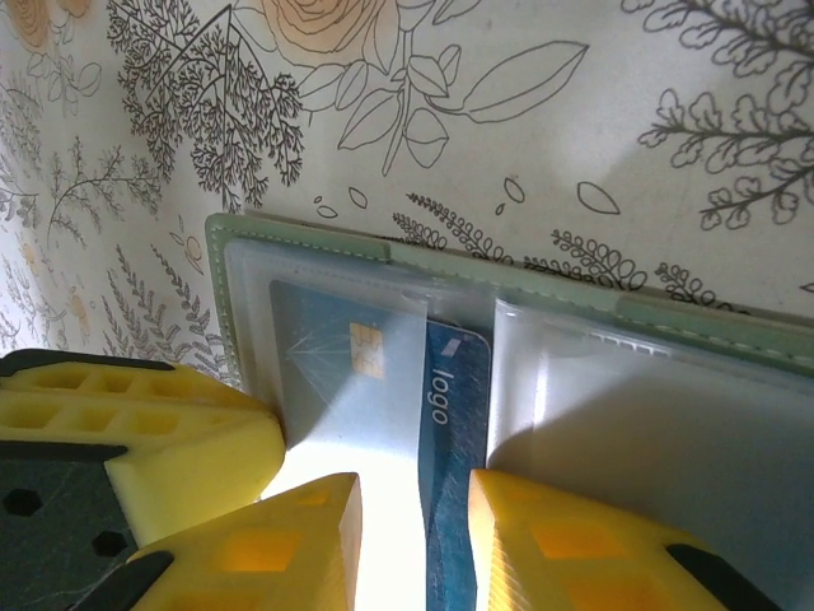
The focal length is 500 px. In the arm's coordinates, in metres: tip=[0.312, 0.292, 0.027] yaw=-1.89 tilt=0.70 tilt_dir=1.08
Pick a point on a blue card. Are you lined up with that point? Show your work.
Blue card: pixel (452, 420)
Going straight down, the gripper lands at: (452, 464)
Offset right in the image ≈ 0.000 m
Offset up in the image ≈ 0.010 m
Image right, in the arm's axes = (cos(yaw), sin(yaw)) = (cos(-1.89), sin(-1.89)) = (-0.314, -0.949)
Image up, in the arm's axes = (-sin(yaw), cos(yaw)) = (0.949, -0.314)
Move = offset right × image right + offset up × image up = 0.000 × (-0.314, -0.949) + 0.010 × (0.949, -0.314) = (0.009, -0.003) m
Goal = tip + move = (0.312, 0.292) + (0.009, -0.003) = (0.321, 0.289) m
Distance to move = √(0.009² + (-0.003)²) = 0.009 m
Lined up (within 0.02 m)? 0.009 < 0.02, so yes
